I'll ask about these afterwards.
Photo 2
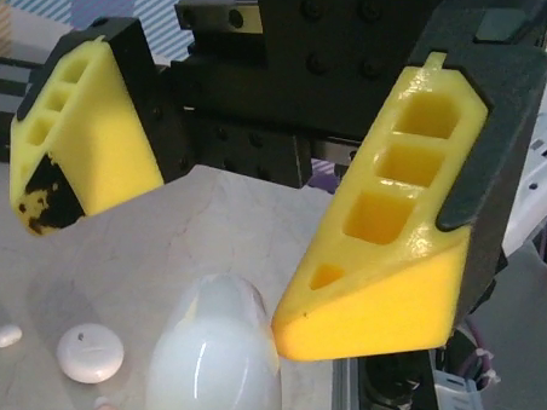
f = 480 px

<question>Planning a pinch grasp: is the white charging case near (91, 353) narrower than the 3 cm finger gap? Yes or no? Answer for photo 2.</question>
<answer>no</answer>
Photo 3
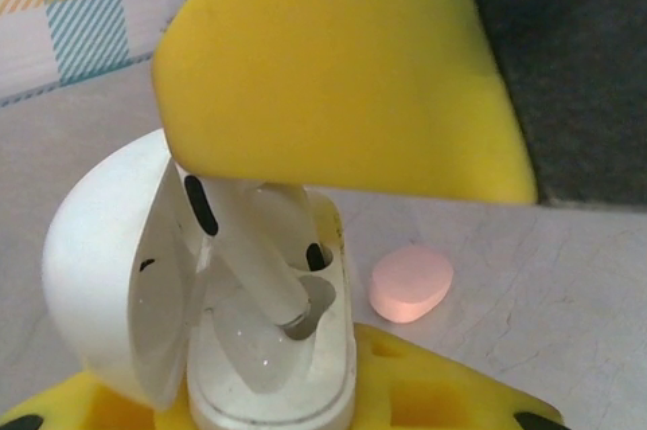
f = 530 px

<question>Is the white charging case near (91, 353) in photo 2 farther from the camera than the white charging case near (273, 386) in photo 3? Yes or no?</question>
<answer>yes</answer>
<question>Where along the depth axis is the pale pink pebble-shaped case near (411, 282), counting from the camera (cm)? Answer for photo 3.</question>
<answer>33.2</answer>
